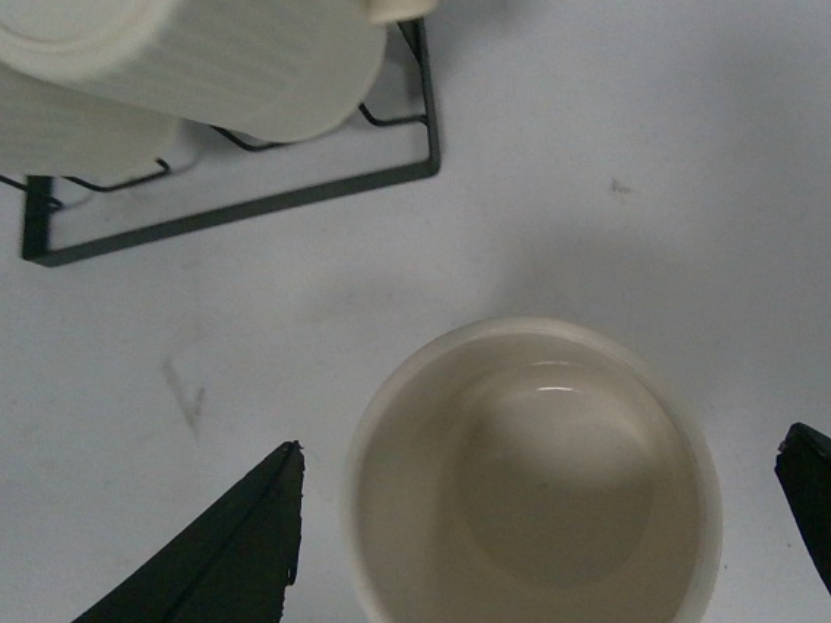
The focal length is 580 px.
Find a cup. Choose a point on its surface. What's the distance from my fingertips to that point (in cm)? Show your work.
Where the fingertips would meet: at (514, 445), depth ~ 10.0 cm
Cup: at (534, 508), depth ~ 22.6 cm
Forward = object depth - fingertip depth = 22.6 - 10.0 = 12.6 cm
Right of the fingertips ~ 1.8 cm
Down from the fingertips ~ 5.3 cm
Straight-line distance = sqrt(forward**2 + right**2 + down**2) = sqrt(12.6**2 + 1.8**2 + 5.3**2) = 13.8 cm
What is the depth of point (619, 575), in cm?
21.2
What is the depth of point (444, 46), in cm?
28.5
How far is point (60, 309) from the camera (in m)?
0.304
